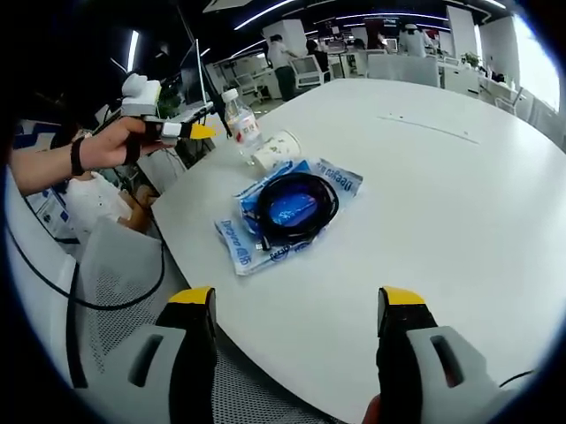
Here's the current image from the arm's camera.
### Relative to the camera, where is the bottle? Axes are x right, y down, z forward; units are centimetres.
(-10.2, -17.4, 33.2)

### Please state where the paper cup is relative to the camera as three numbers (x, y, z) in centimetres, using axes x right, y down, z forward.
(-2.0, -10.8, 33.2)

